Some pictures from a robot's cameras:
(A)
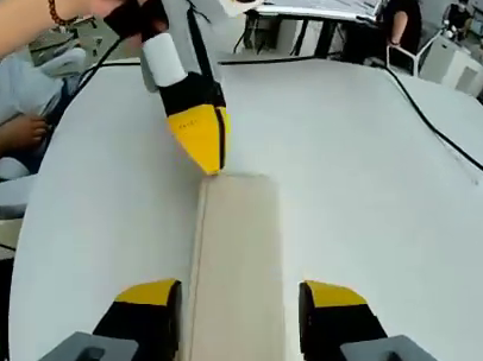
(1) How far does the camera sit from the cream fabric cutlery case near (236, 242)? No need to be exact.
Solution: about 157 mm
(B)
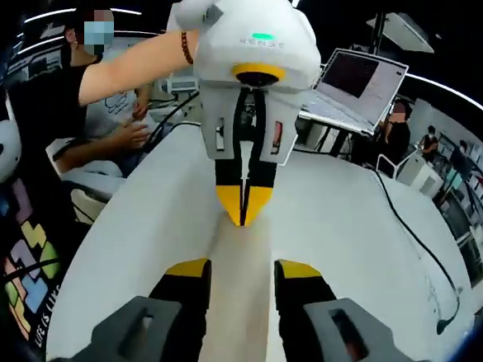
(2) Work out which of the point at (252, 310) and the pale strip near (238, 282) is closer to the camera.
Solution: the point at (252, 310)
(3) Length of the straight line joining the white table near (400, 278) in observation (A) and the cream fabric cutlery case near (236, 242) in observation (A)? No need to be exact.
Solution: about 151 mm
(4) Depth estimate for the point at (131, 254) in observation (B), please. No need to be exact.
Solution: about 148 mm
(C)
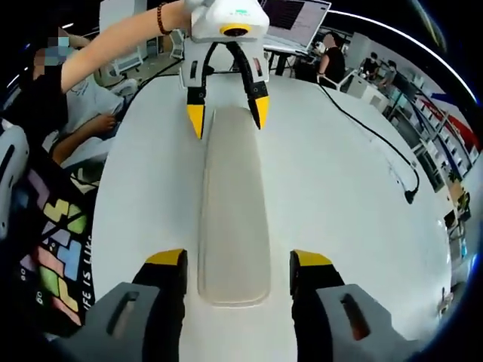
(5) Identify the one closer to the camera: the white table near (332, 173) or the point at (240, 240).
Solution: the point at (240, 240)
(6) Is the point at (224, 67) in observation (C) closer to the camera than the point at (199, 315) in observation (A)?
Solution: no
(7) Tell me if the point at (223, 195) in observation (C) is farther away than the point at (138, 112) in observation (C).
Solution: no
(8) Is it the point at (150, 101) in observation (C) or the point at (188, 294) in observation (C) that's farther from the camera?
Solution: the point at (150, 101) in observation (C)
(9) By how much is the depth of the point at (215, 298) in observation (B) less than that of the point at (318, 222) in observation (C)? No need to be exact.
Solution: 33 mm
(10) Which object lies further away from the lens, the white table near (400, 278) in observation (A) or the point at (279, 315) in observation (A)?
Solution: the white table near (400, 278) in observation (A)
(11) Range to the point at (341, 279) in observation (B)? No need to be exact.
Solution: about 167 mm
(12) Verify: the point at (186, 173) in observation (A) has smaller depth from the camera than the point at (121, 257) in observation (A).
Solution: no
